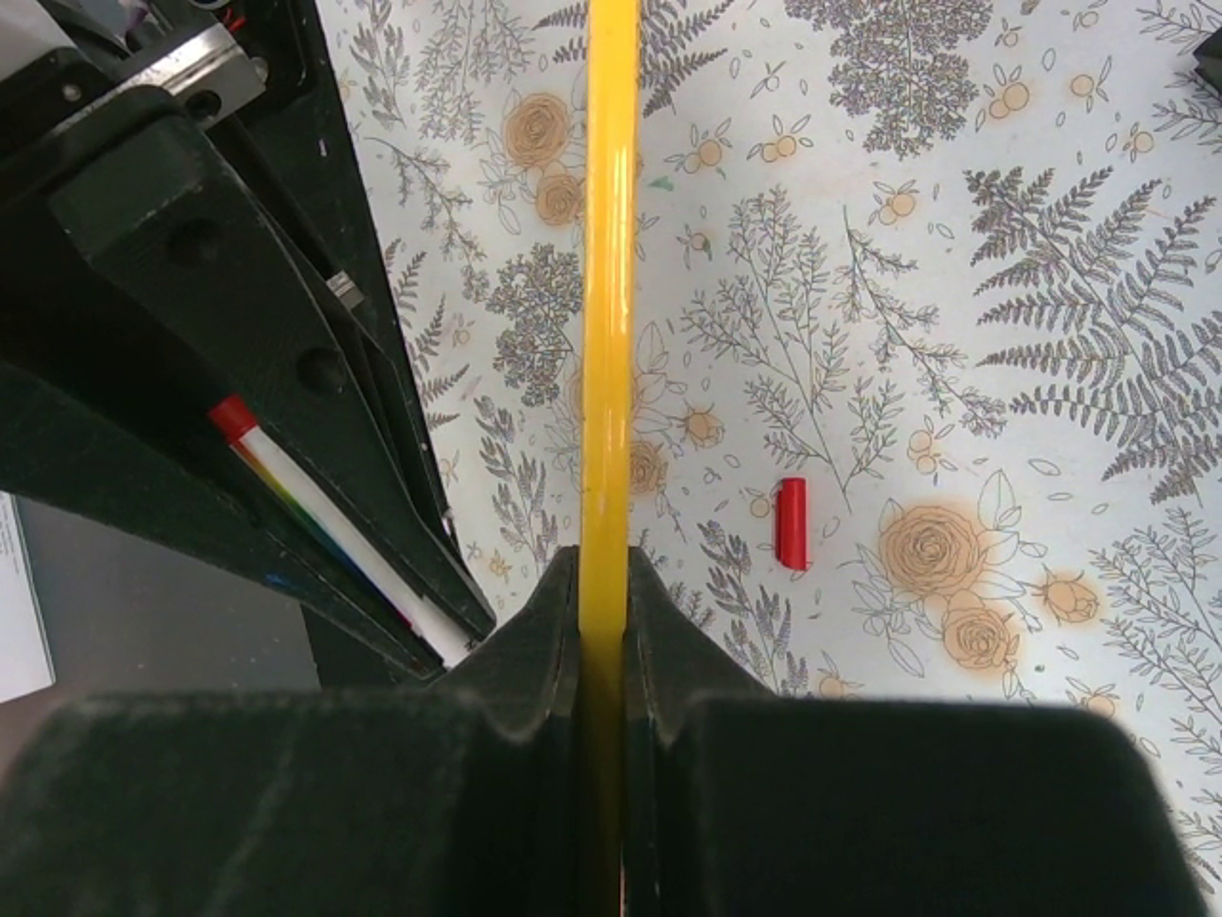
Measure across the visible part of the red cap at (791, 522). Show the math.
Actual size: about 4.1 cm
Edge pixels: (791, 478), (791, 568)
Size in pixels = 568 - 478 = 90 px
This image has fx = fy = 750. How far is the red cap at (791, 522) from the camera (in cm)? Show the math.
Depth = focal length * actual size / size in pixels = 750 * 4.1 / 90 = 34.2 cm
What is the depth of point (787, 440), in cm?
35.0
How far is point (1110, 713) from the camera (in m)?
0.302
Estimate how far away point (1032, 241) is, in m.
0.311
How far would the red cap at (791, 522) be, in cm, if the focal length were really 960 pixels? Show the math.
Depth = focal length * actual size / size in pixels = 960 * 4.1 / 90 = 43.7 cm
